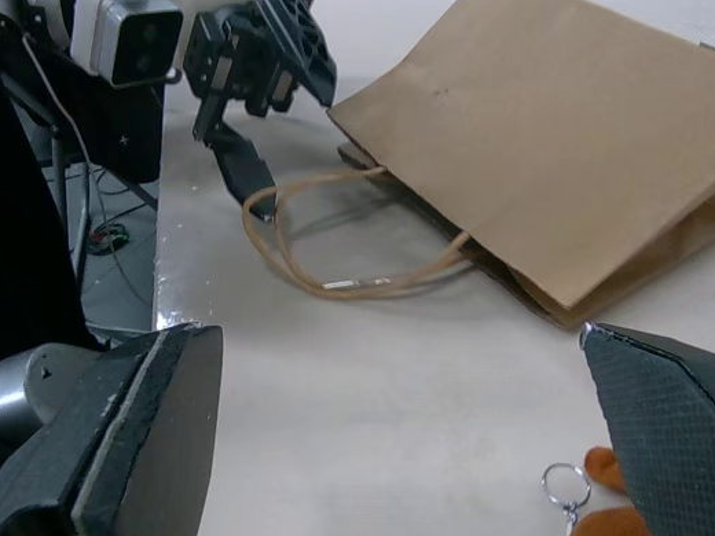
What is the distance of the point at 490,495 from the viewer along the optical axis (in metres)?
0.192

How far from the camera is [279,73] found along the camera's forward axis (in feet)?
1.013

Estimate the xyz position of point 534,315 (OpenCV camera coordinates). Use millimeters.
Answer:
(82, 22, 254)

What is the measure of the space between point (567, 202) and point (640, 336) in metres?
0.172

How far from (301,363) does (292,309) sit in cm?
3.2

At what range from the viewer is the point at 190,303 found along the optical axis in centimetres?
27.2

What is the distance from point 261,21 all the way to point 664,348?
27.4cm

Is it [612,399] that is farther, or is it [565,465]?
[565,465]

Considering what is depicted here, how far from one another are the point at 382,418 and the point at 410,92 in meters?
0.199

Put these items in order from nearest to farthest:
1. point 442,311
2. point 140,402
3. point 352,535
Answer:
point 140,402 → point 352,535 → point 442,311

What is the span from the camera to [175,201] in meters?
0.335

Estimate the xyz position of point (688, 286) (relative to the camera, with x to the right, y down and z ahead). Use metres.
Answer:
(0.156, 0.009, 0.259)

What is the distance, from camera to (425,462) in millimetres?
204

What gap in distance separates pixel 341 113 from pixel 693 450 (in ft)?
0.981

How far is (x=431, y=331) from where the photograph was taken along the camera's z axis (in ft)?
0.819

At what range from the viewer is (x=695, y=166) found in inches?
9.18

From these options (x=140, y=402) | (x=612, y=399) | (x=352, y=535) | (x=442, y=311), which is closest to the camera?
(x=140, y=402)

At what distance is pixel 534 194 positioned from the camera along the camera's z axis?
25.8 centimetres

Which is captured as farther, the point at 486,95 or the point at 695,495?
the point at 486,95

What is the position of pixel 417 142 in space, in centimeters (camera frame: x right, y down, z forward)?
(3.3, -7.0, 30.6)

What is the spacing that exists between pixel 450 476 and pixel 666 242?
0.538 feet

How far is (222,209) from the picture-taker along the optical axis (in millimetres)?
323

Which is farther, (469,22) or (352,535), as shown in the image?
(469,22)
